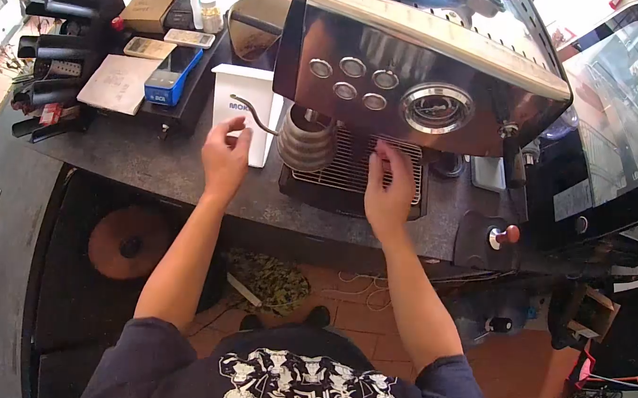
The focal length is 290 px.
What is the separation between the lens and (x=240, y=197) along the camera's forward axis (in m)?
0.630

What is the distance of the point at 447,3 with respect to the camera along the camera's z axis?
20.9cm

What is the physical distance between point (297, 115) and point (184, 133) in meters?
0.388

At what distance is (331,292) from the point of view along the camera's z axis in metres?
1.424

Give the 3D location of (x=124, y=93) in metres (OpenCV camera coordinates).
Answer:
(-0.451, -0.236, 0.528)

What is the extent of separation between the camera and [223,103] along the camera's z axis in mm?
536

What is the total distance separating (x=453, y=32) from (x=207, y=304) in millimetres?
1467

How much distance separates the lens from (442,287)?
43.45 inches

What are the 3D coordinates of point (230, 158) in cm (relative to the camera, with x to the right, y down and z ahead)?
(-13.4, -6.1, 42.2)

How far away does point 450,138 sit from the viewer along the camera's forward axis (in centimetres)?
37.9

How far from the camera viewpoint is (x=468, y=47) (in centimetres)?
18.0

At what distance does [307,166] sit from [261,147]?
133 millimetres

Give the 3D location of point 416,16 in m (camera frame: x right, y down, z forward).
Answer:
(0.076, -0.133, 0.177)

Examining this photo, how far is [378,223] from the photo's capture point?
41.1 cm

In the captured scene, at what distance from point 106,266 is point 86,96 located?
55.8 cm

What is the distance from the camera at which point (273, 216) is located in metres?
0.626
